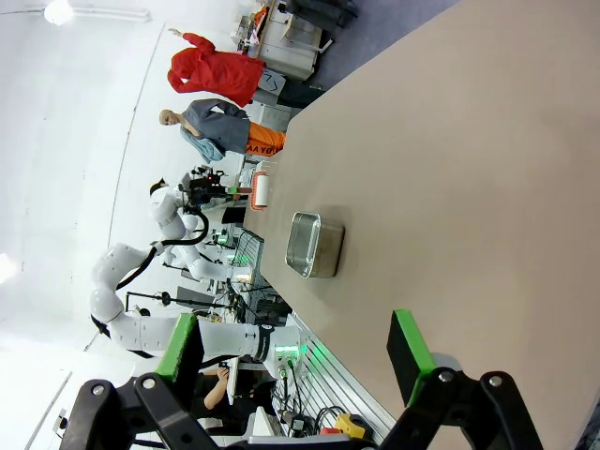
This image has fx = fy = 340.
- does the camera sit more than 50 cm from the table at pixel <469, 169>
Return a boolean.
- false
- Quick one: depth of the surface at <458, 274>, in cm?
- Approximately 35.2 cm.
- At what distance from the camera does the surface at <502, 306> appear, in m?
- Its depth is about 0.283 m.
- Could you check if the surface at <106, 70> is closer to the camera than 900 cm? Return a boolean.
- true
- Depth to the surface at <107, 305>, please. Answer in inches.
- 34.8 in, roughly.
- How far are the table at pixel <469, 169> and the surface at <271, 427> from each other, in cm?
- ~118.8 cm
